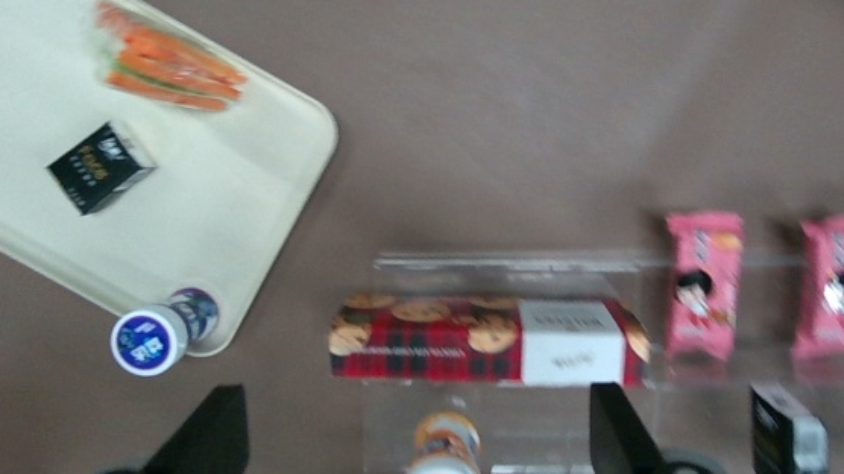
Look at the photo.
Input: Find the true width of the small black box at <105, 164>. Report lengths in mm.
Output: Roughly 74 millimeters
